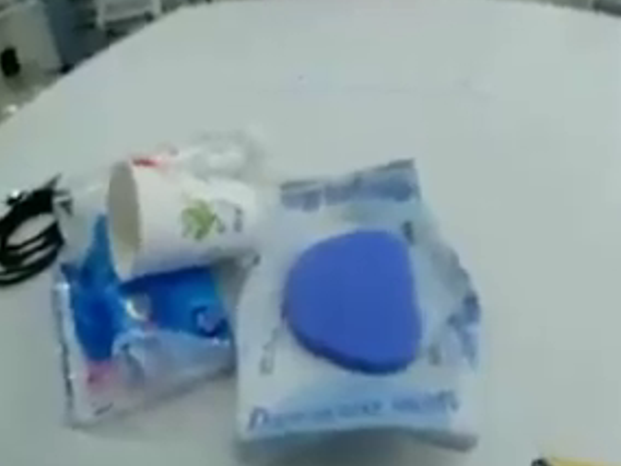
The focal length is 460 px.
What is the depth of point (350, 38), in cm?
64.1
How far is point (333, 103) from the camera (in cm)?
46.8
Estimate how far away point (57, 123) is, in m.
0.596
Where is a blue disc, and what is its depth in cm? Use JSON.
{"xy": [359, 307], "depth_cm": 24.1}
